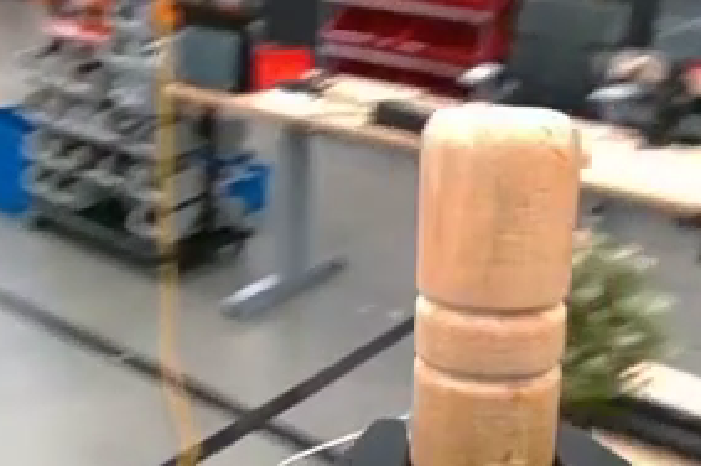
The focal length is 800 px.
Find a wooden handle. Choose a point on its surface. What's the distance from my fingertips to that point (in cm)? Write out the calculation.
Where the fingertips would meet: at (474, 464), depth ≈ 11.0 cm
Wooden handle: at (501, 152), depth ≈ 7.8 cm
Forward = object depth - fingertip depth = 7.8 - 11.0 = -3.2 cm
Right of the fingertips ≈ 0.0 cm
Down from the fingertips ≈ -3.6 cm
Distance = √(forward² + right² + down²) = √((-3.2)² + 0.0² + (-3.6)²) = 4.8 cm
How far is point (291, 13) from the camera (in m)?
5.625
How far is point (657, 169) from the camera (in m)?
2.278
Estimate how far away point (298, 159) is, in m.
3.041
